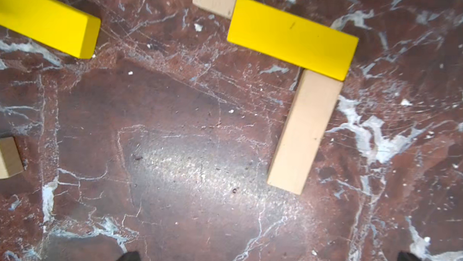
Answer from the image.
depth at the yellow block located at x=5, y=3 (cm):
18
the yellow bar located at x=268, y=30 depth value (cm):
18
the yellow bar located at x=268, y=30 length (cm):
9
